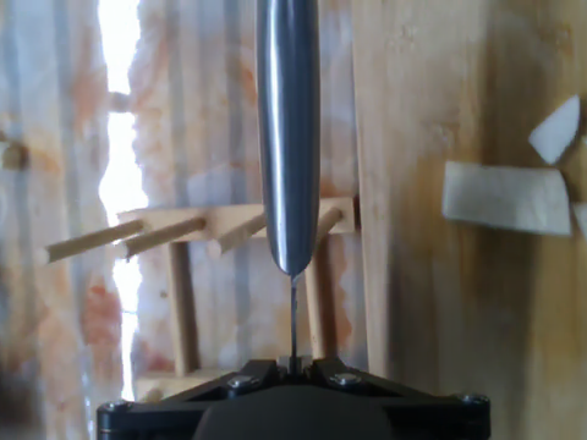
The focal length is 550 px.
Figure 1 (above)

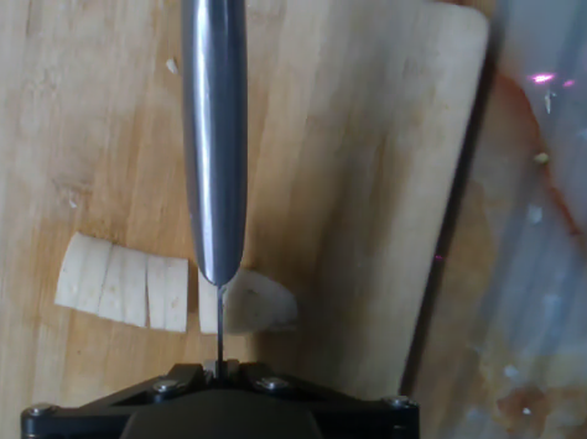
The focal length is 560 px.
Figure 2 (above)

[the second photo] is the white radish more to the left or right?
Left.
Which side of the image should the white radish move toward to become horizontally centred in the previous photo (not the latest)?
Left.
